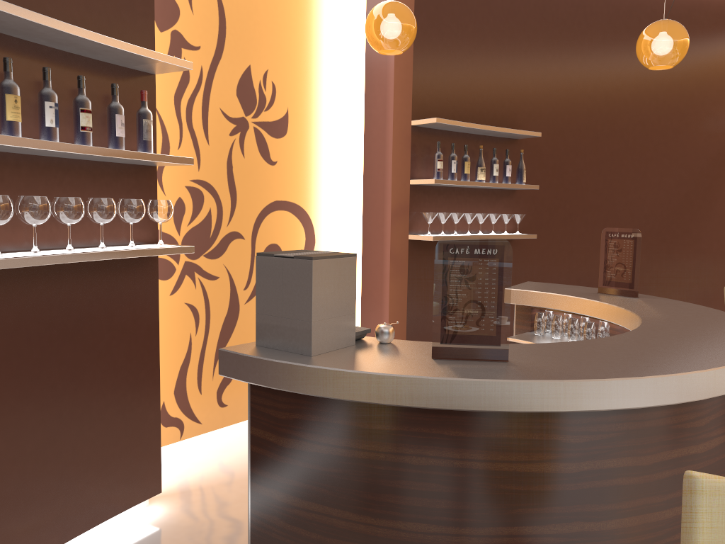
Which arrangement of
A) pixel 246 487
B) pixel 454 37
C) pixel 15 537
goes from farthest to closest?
pixel 454 37 → pixel 246 487 → pixel 15 537

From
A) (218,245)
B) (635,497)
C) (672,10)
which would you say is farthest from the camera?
(672,10)

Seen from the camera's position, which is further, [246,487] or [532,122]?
[532,122]

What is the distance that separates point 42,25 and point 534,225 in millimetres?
4453

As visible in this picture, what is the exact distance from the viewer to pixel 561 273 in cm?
598

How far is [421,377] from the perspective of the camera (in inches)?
75.0

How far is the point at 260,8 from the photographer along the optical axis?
4536 mm

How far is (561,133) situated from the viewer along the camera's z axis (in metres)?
5.81

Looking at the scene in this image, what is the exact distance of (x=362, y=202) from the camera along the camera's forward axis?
18.3 ft

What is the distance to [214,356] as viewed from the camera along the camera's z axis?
4463 mm

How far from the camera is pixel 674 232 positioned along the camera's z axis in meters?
6.46

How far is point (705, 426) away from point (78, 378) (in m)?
2.53

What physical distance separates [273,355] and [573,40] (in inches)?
193

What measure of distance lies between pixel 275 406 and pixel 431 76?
347cm

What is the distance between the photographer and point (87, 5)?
2733 millimetres

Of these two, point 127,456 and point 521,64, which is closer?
point 127,456

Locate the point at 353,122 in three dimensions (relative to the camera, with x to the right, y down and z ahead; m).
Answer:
(-0.08, -1.29, 5.41)

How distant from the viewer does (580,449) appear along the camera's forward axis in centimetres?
198

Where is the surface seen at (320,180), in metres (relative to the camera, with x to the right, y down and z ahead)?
(-0.35, -0.75, 5.15)

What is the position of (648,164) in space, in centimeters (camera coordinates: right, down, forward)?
(286, -107, 628)

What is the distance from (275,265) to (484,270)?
0.72 meters

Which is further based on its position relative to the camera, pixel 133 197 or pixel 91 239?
pixel 133 197

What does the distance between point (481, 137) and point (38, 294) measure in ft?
12.4
